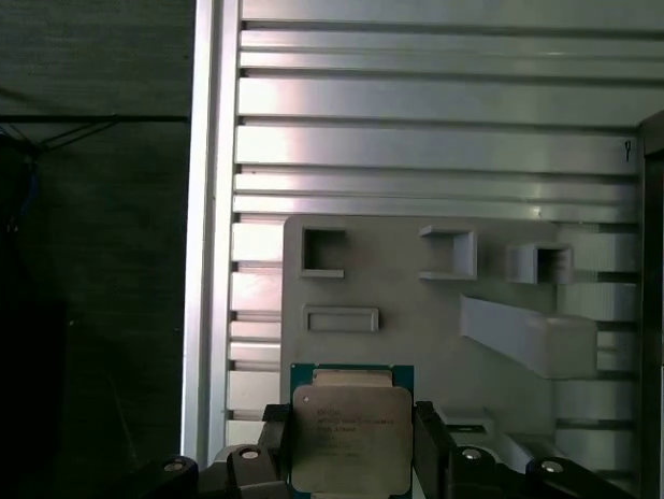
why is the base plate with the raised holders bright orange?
It isn't orange, it's grey.
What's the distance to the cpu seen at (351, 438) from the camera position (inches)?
5.9 in
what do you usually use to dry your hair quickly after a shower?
A hair dryer
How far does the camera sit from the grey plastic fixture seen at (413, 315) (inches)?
13.3 in
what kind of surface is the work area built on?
It's a silvery metal surface with long parallel grooves running across it.
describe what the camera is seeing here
A black gripper holds a computer processor above a grey plate with raised holders, which sits on a grooved metal table beside a dark area.
